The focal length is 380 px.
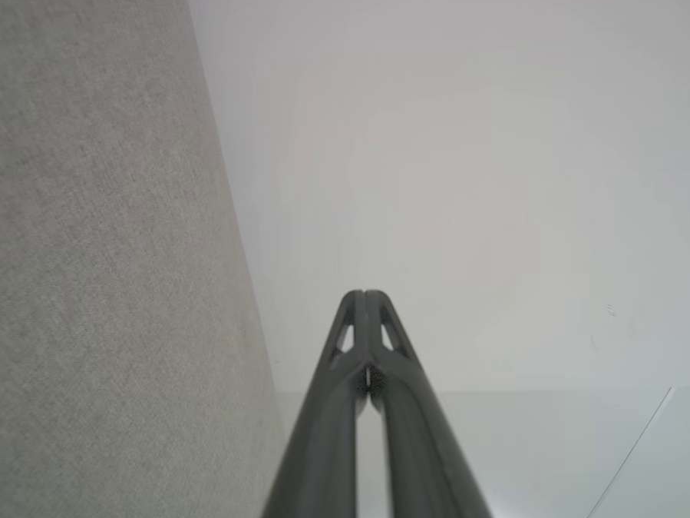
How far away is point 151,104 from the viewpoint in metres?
0.228

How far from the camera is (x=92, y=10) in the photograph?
183 mm

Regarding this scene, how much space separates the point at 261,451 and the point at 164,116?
0.283 meters

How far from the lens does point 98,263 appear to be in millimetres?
180

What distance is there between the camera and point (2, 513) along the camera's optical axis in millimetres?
133

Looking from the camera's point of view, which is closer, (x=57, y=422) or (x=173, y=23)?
(x=57, y=422)

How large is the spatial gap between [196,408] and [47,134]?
6.78 inches

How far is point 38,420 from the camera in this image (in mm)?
147

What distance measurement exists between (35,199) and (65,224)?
0.64 inches

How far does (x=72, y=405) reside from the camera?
0.161 meters

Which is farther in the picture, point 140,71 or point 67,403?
point 140,71

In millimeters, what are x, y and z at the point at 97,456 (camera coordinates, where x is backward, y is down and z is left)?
(-171, 88, 110)

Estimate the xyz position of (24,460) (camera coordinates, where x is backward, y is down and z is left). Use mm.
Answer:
(-142, 75, 119)

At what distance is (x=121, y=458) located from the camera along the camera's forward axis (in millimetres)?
185

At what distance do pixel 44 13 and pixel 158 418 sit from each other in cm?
20.1

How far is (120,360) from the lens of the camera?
18.8 centimetres

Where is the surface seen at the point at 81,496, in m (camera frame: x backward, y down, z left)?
(-0.163, 0.101, 0.112)

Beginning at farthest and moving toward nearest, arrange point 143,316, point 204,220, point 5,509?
point 204,220 > point 143,316 > point 5,509

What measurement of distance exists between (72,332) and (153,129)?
12.8 cm

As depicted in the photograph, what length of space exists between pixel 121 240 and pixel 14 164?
59 millimetres

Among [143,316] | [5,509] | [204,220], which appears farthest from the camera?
[204,220]

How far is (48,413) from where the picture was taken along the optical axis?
15.2cm

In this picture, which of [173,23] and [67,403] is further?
[173,23]
